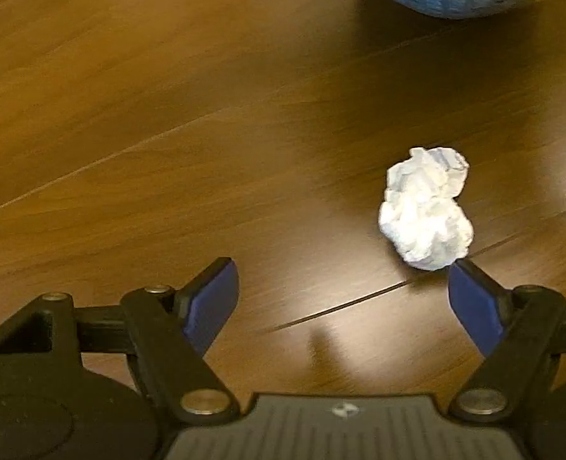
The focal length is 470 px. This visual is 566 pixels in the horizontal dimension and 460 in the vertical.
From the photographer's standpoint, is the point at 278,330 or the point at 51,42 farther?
the point at 51,42

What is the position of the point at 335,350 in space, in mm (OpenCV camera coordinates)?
(25, 61, 232)

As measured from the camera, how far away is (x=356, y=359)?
22.8 centimetres

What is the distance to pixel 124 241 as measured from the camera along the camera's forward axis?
288mm

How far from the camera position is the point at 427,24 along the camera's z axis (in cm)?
29.1

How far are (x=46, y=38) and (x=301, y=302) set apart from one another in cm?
36.7

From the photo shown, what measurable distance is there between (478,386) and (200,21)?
0.35 meters

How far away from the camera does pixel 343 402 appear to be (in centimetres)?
6.7

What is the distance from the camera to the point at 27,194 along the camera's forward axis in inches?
12.94

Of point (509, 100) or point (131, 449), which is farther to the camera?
point (509, 100)

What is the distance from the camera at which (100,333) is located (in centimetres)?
9.7

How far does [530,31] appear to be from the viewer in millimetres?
267

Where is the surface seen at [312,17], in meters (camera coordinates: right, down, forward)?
(0.019, -0.152, 0.319)

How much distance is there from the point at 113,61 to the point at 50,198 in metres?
0.12

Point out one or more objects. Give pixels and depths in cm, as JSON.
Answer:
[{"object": "wooden floor", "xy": [116, 104], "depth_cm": 33.7}, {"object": "crumpled paper ball", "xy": [425, 206], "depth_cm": 22.4}]

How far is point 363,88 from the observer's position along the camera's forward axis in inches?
11.24

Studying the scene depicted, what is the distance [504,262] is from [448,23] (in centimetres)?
16.9
